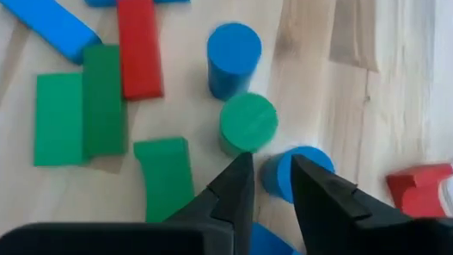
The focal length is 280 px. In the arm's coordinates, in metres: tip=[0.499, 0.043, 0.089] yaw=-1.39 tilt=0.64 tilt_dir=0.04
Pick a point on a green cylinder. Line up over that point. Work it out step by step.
Green cylinder: pixel (249, 122)
Going straight down, the gripper lands at: (252, 177)
Gap right in the picture ≈ -0.008 m
Gap up in the picture ≈ 0.024 m
Picture right, in the arm's axes = (cos(yaw), sin(yaw)) = (cos(-1.39), sin(-1.39)) = (0.180, -0.984)
Picture up, in the arm's axes = (-sin(yaw), cos(yaw)) = (0.984, 0.180)
Move = gap right * picture right + gap up * picture up = -0.008 * (0.180, -0.984) + 0.024 * (0.984, 0.180) = (0.022, 0.012) m
New position = tip + move = (0.499, 0.043) + (0.022, 0.012) = (0.521, 0.055) m
Distance to move = sqrt(0.022^2 + 0.012^2) = 0.025 m
Lined up to begin with (within 0.02 m)? 0.025 >= 0.02, so no
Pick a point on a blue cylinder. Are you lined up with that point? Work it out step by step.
Blue cylinder: pixel (234, 51)
Going straight down, the gripper lands at: (252, 177)
Gap right in the picture ≈ -0.017 m
Gap up in the picture ≈ 0.062 m
Picture right, in the arm's axes = (cos(yaw), sin(yaw)) = (cos(-1.39), sin(-1.39)) = (0.180, -0.984)
Picture up, in the arm's axes = (-sin(yaw), cos(yaw)) = (0.984, 0.180)
Move = gap right * picture right + gap up * picture up = -0.017 * (0.180, -0.984) + 0.062 * (0.984, 0.180) = (0.058, 0.028) m
New position = tip + move = (0.499, 0.043) + (0.058, 0.028) = (0.557, 0.071) m
Distance to move = sqrt(0.058^2 + 0.028^2) = 0.064 m
Lined up (within 0.02 m)? 0.064 >= 0.02, so no
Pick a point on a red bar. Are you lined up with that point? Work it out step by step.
Red bar: pixel (140, 42)
Going straight down, the gripper lands at: (252, 177)
Gap right in the picture ≈ -0.080 m
Gap up in the picture ≈ 0.089 m
Picture right, in the arm's axes = (cos(yaw), sin(yaw)) = (cos(-1.39), sin(-1.39)) = (0.180, -0.984)
Picture up, in the arm's axes = (-sin(yaw), cos(yaw)) = (0.984, 0.180)
Move = gap right * picture right + gap up * picture up = -0.080 * (0.180, -0.984) + 0.089 * (0.984, 0.180) = (0.073, 0.095) m
New position = tip + move = (0.499, 0.043) + (0.073, 0.095) = (0.572, 0.138) m
Distance to move = sqrt(0.073^2 + 0.095^2) = 0.120 m
Lined up (within 0.02 m)? 0.120 >= 0.02, so no
